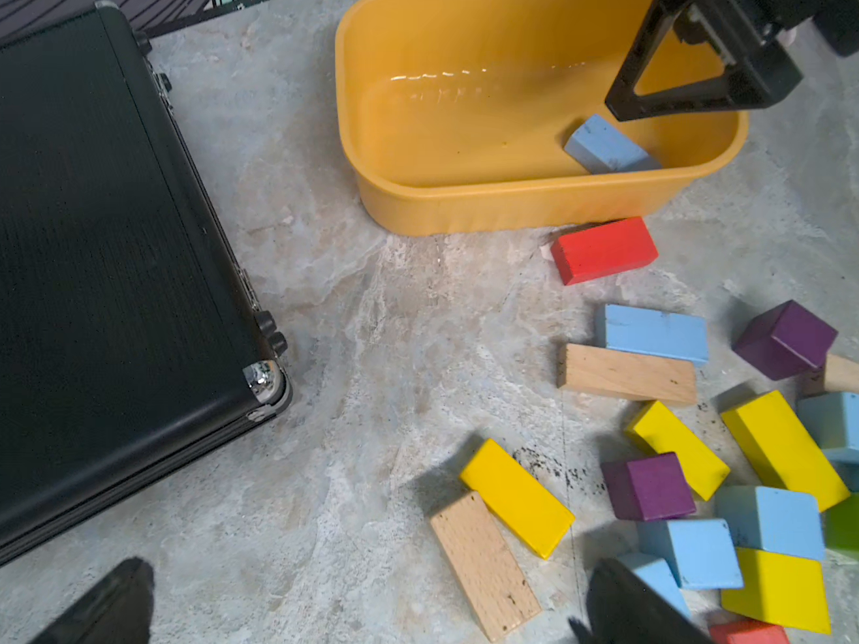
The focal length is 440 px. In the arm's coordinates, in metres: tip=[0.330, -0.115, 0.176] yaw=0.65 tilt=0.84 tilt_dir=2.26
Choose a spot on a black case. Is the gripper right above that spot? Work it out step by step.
Black case: at (57, 342)
Where the gripper would land: (382, 531)
Gap right in the image: about -0.166 m
Gap up in the image: about 0.087 m
Image right, in the arm's axes = (cos(yaw), sin(yaw)) = (cos(0.65), sin(0.65)) = (0.796, 0.605)
Image up, in the arm's axes = (-sin(yaw), cos(yaw)) = (-0.605, 0.796)
Move = gap right * image right + gap up * image up = -0.166 * (0.796, 0.605) + 0.087 * (-0.605, 0.796) = (-0.185, -0.031) m
Goal = tip + move = (0.330, -0.115) + (-0.185, -0.031) = (0.145, -0.146) m
Distance to move = sqrt((-0.185)^2 + (-0.031)^2) = 0.188 m
Lined up (within 0.02 m)? 0.188 >= 0.02, so no
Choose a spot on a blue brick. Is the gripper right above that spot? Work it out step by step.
Blue brick: at (644, 331)
Where the gripper would land: (382, 531)
Gap right in the image: about 0.165 m
Gap up in the image: about 0.105 m
Image right, in the arm's axes = (cos(yaw), sin(yaw)) = (cos(0.65), sin(0.65)) = (0.796, 0.605)
Image up, in the arm's axes = (-sin(yaw), cos(yaw)) = (-0.605, 0.796)
Move = gap right * image right + gap up * image up = 0.165 * (0.796, 0.605) + 0.105 * (-0.605, 0.796) = (0.068, 0.183) m
Goal = tip + move = (0.330, -0.115) + (0.068, 0.183) = (0.398, 0.068) m
Distance to move = sqrt(0.068^2 + 0.183^2) = 0.195 m
Lined up (within 0.02 m)? 0.195 >= 0.02, so no
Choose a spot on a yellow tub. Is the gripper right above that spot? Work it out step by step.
Yellow tub: at (478, 65)
Where the gripper would land: (382, 531)
Gap right in the image: about 0.083 m
Gap up in the image: about 0.319 m
Image right, in the arm's axes = (cos(yaw), sin(yaw)) = (cos(0.65), sin(0.65)) = (0.796, 0.605)
Image up, in the arm's axes = (-sin(yaw), cos(yaw)) = (-0.605, 0.796)
Move = gap right * image right + gap up * image up = 0.083 * (0.796, 0.605) + 0.319 * (-0.605, 0.796) = (-0.127, 0.304) m
Goal = tip + move = (0.330, -0.115) + (-0.127, 0.304) = (0.203, 0.189) m
Distance to move = sqrt((-0.127)^2 + 0.304^2) = 0.329 m
Lined up (within 0.02 m)? 0.329 >= 0.02, so no
